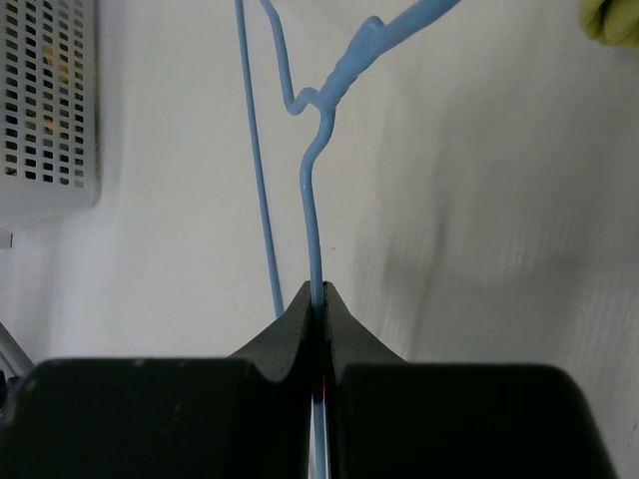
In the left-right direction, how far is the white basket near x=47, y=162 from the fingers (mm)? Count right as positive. -227
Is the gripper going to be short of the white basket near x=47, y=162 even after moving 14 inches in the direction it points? No.
